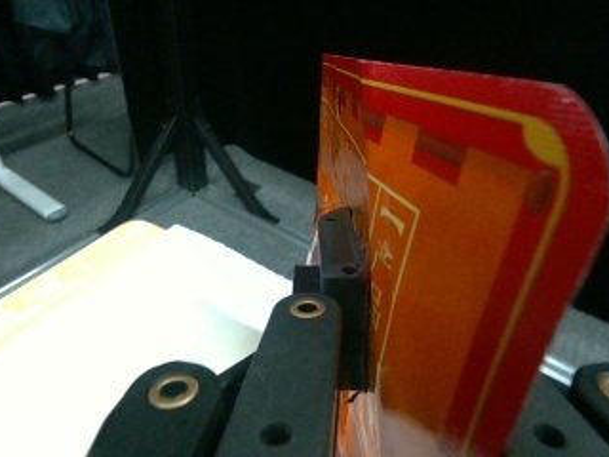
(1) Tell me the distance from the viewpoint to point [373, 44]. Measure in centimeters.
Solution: 104.7 centimeters
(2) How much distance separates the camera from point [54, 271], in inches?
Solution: 16.9 inches
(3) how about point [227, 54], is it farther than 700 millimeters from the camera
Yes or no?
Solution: Yes
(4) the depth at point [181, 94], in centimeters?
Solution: 124.5 centimeters
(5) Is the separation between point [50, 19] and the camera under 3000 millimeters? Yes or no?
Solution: Yes
